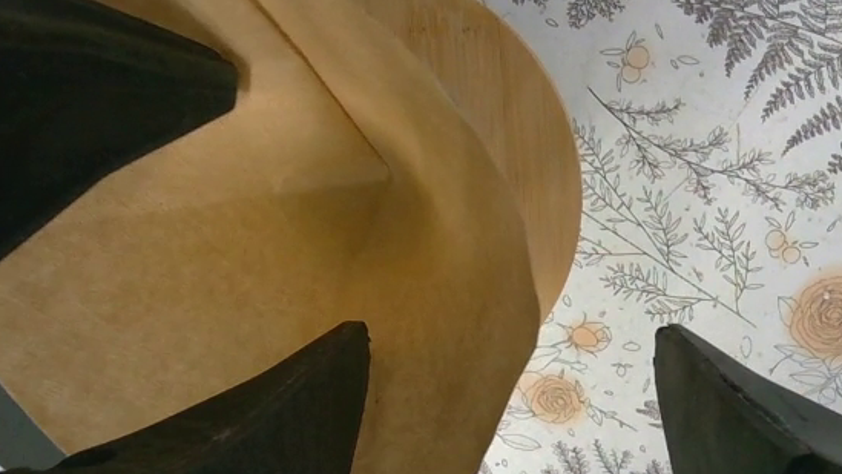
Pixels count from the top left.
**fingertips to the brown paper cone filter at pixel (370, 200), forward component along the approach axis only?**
about 2.7 centimetres

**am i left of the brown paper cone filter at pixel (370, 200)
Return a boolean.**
false

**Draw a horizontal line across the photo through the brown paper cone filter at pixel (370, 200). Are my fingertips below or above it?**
below

